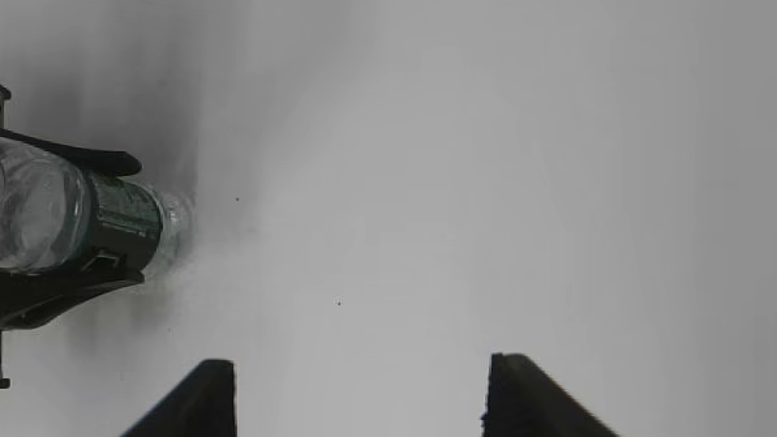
To grasp the bottle seen at (30, 213), the jaws have to slide left.
Projected onto the approach axis, the distance from the fingertips to the bottle seen at (30, 213) comes to 6.0 inches.
